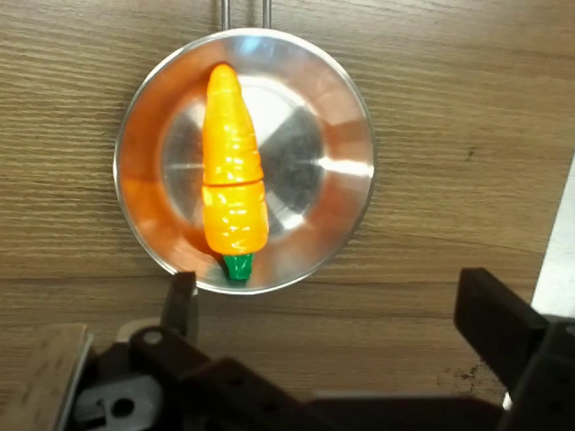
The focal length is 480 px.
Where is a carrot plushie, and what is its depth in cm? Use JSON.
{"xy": [234, 214], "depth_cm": 24.5}
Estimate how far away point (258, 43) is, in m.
0.24
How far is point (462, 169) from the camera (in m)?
0.30
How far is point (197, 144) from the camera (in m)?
0.27
